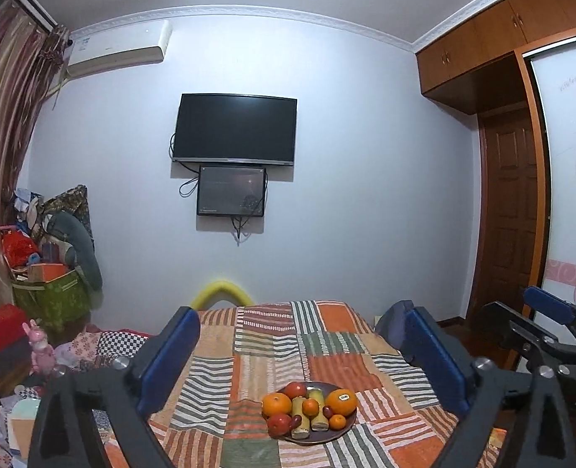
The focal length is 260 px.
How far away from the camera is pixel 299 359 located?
2.171 ft

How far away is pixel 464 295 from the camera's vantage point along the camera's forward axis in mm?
1967

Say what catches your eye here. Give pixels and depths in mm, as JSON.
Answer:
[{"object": "patchwork-cloth table", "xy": [260, 343], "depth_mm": 730}, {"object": "sticker", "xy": [342, 397], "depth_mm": 436}, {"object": "dark round plate", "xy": [327, 437], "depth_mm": 377}, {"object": "TV", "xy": [235, 130], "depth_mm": 1400}]

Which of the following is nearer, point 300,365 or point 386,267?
point 300,365

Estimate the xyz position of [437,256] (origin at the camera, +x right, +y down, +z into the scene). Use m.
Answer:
(1.229, 0.187, 1.859)

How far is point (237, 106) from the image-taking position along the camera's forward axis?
1386 mm

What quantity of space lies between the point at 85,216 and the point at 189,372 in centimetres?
136.2

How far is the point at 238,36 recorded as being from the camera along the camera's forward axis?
1.384 meters

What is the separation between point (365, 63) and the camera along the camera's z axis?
157.4 centimetres

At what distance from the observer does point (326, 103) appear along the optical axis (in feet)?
5.102

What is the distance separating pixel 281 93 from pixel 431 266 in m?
1.738

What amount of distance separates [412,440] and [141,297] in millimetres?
1642

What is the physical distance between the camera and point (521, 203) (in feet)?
4.489

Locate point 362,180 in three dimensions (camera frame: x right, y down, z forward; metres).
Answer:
(0.500, -0.361, 1.657)

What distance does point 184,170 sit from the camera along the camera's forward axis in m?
1.437

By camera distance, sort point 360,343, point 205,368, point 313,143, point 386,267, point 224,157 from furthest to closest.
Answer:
point 386,267
point 313,143
point 224,157
point 360,343
point 205,368

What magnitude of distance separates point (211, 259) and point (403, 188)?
4.637ft

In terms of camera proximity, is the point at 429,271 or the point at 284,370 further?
the point at 429,271
